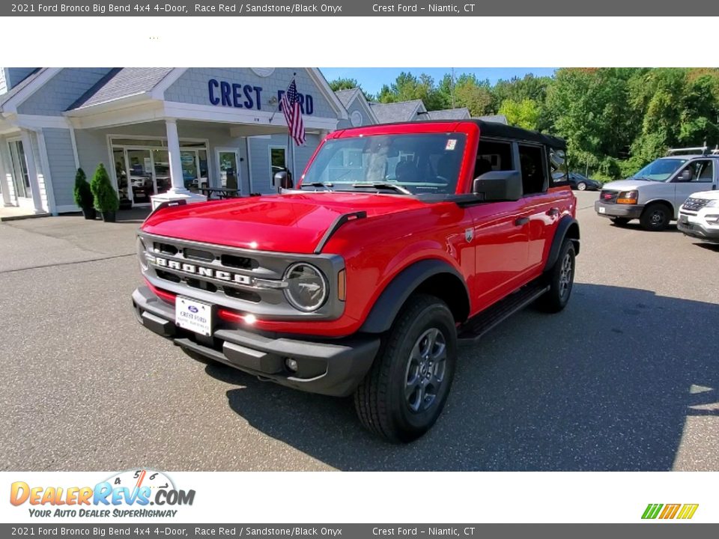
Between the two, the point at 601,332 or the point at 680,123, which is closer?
the point at 601,332

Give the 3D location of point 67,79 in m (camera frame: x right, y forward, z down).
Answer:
(-9.48, 14.44, -6.16)

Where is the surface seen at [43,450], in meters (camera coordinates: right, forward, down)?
(-1.88, 2.65, 1.07)

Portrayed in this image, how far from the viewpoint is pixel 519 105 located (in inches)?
2263

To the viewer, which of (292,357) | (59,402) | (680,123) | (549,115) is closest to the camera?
(292,357)

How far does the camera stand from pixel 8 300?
5578 mm

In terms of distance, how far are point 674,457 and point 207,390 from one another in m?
3.07

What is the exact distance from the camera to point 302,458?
2596 mm

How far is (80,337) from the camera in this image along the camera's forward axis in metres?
4.37

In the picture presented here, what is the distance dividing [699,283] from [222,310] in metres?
6.89

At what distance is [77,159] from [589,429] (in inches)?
660

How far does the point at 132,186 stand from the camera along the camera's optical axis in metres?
16.6

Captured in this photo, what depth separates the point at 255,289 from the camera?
233 cm

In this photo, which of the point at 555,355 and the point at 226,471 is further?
the point at 555,355

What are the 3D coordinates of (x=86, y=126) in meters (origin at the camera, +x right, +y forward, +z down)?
(-8.86, 14.45, -4.65)

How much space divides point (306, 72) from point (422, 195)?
14.6 meters

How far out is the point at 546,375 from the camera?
3586 millimetres

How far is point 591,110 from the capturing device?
3966 cm

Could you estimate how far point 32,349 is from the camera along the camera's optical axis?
13.4 ft

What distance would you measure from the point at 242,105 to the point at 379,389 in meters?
13.6

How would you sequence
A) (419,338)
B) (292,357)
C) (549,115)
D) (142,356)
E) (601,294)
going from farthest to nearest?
(549,115), (601,294), (142,356), (419,338), (292,357)

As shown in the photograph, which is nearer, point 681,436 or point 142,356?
point 681,436

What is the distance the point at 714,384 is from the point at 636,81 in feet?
140
